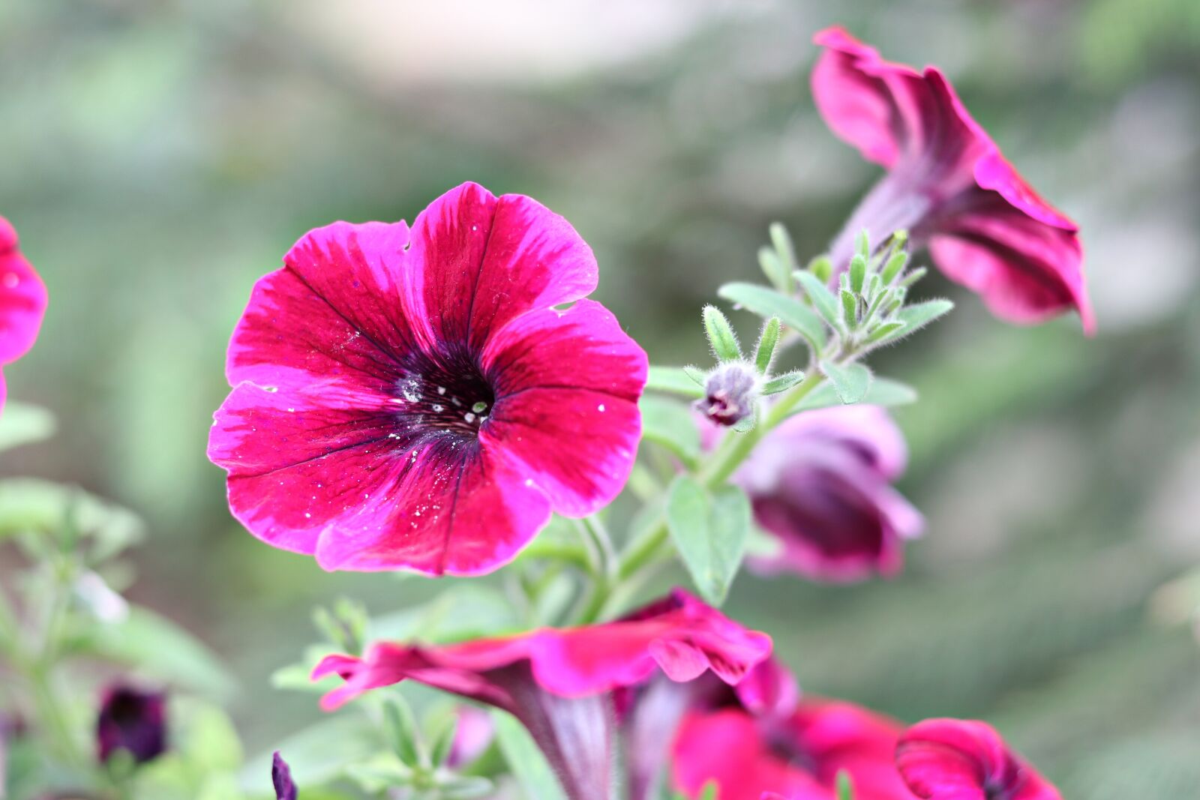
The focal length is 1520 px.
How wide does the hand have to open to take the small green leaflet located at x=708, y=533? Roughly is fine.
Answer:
About 1 cm, judging by the image.
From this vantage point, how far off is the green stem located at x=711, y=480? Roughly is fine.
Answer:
Roughly 23 cm from the viewpoint.
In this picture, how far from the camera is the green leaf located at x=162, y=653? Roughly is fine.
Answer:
29 cm, roughly.
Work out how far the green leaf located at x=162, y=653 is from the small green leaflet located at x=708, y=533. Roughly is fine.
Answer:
About 13 cm apart.
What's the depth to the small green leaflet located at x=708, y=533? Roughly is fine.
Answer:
22 cm from the camera.
